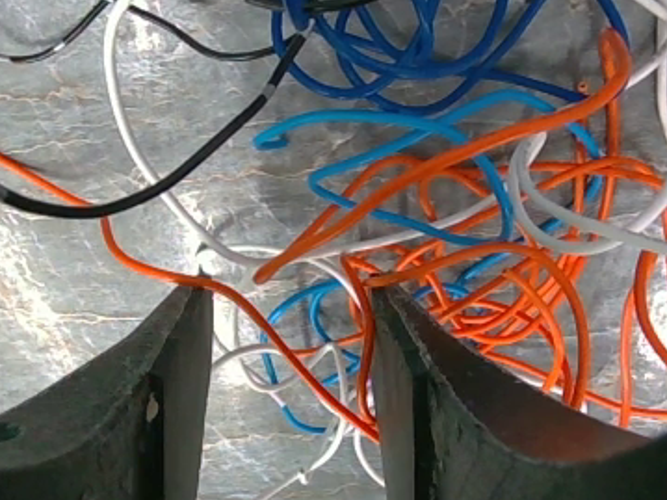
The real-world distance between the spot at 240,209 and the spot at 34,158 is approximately 0.05 m.
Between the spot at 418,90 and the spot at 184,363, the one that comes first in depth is the spot at 184,363.
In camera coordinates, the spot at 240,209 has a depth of 0.17 m.
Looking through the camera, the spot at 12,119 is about 0.16 m away.
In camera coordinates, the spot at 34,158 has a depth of 0.16 m.
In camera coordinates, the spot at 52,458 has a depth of 0.06 m.
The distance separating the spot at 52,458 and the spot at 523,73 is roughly 0.11 m.
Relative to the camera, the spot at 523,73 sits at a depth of 0.14 m.
